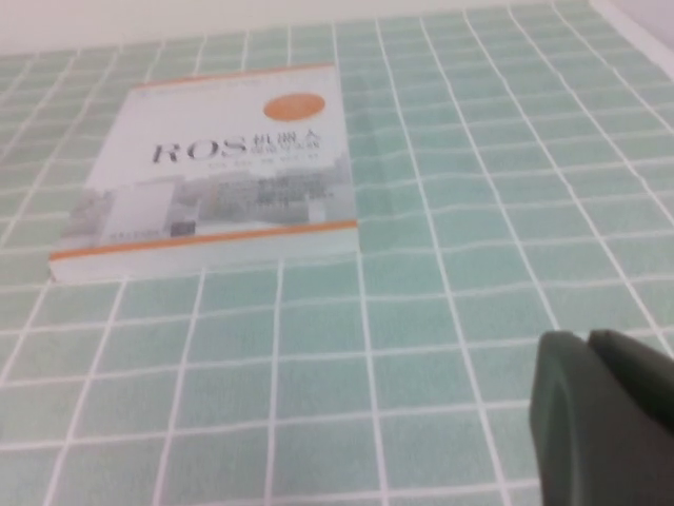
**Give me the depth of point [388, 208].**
~16.8 inches

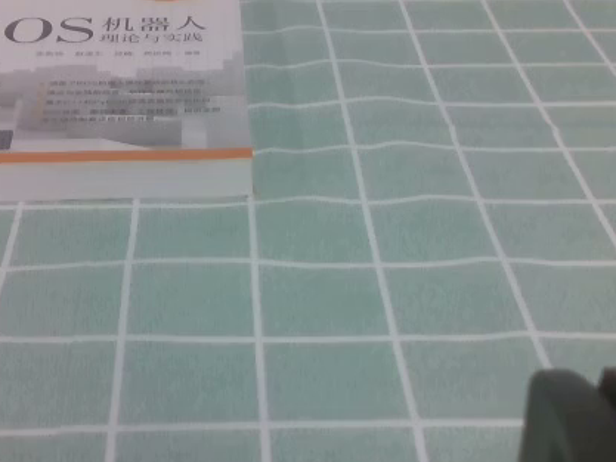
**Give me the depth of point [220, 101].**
~16.0 inches

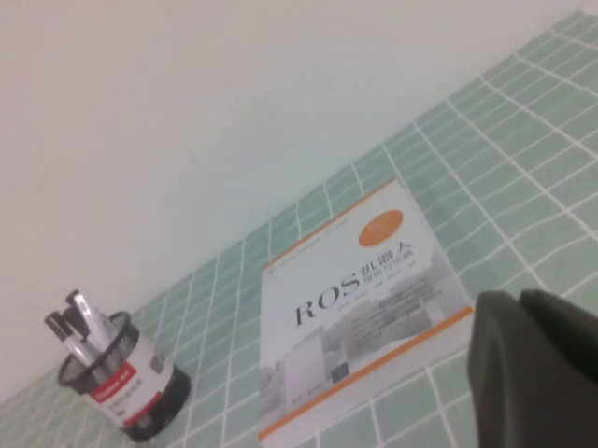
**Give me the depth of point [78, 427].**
~27.6 inches

